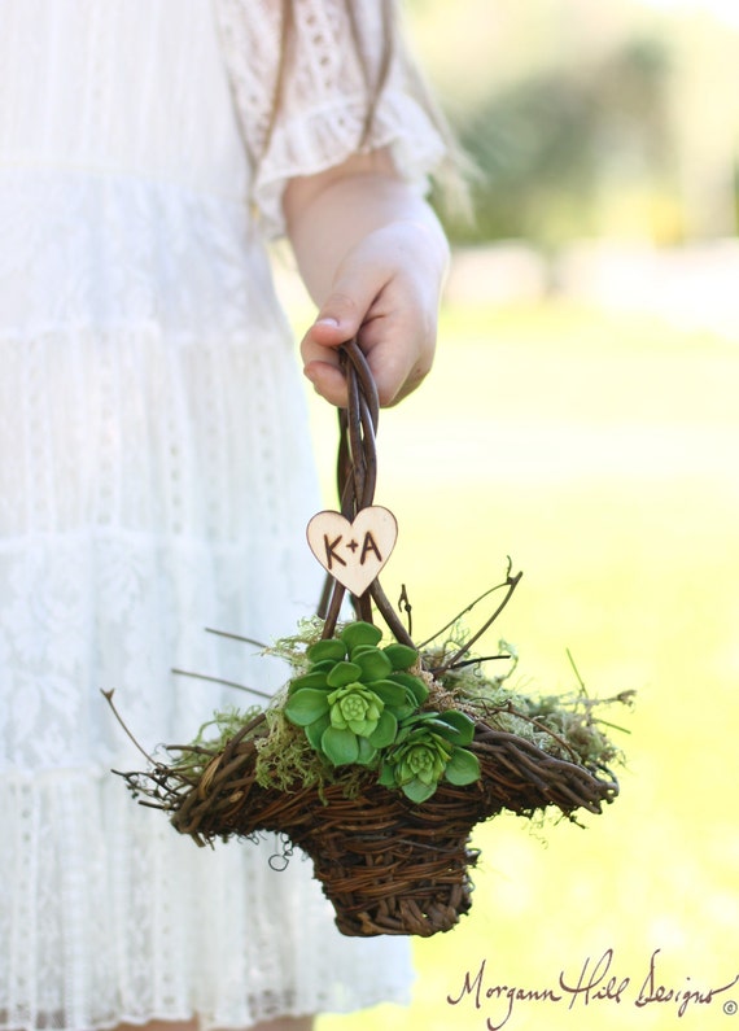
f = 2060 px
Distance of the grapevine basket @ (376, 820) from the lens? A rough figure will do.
about 37 inches
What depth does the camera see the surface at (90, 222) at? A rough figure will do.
about 46 inches
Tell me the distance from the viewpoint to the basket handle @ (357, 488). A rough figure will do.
about 37 inches
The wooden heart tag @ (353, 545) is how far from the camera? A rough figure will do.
about 37 inches
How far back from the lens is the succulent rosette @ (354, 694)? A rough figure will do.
about 36 inches
